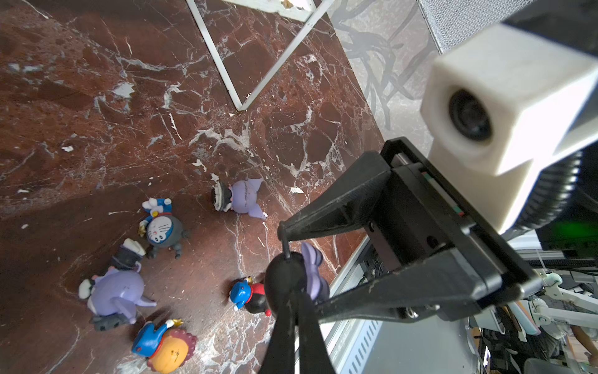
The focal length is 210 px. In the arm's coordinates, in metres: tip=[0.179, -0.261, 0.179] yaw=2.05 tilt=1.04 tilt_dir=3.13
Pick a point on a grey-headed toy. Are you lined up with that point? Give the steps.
Grey-headed toy: pixel (163, 228)
Going straight down, the gripper lands at: (263, 303)
Gap right in the picture ≈ -0.039 m
Gap up in the picture ≈ 0.053 m
Picture right, in the arm's axes = (cos(yaw), sin(yaw)) = (cos(2.05), sin(2.05)) = (-0.461, 0.887)
Picture up, in the arm's axes = (-sin(yaw), cos(yaw)) = (-0.887, -0.461)
Move = gap right × picture right + gap up × picture up = -0.039 × (-0.461, 0.887) + 0.053 × (-0.887, -0.461) = (-0.029, -0.059) m
Target = tip + move = (0.179, -0.261) + (-0.029, -0.059) = (0.150, -0.320) m
Distance to move = √((-0.029)² + (-0.059)²) = 0.066 m
Lined up (within 0.02 m)? 0.066 ≥ 0.02, so no
